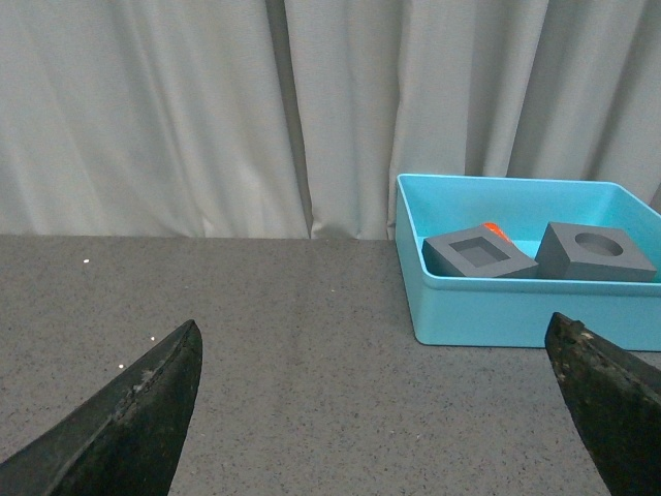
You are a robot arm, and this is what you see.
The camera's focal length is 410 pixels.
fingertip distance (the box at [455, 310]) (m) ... 0.336
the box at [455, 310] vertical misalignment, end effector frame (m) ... 0.189 down
